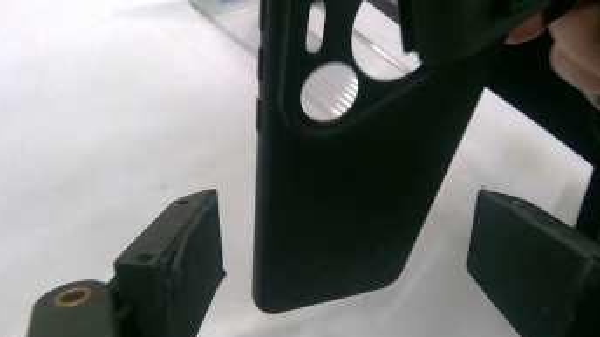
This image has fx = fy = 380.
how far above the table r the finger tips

The tips are 11.3 cm up.

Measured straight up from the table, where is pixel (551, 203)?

Its height is 0.0 cm.

